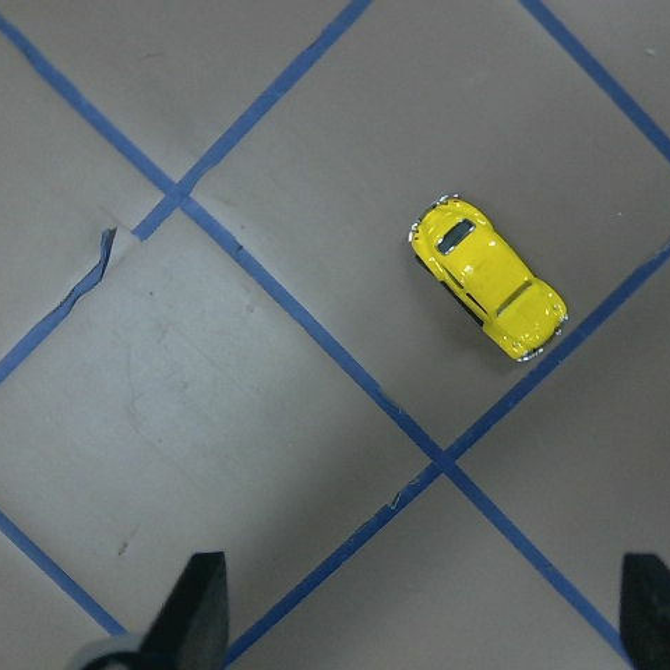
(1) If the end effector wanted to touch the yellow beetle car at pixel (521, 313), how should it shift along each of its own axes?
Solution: 77 millimetres right, 46 millimetres up, 233 millimetres forward
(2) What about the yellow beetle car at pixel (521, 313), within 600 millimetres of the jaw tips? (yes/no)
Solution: Yes
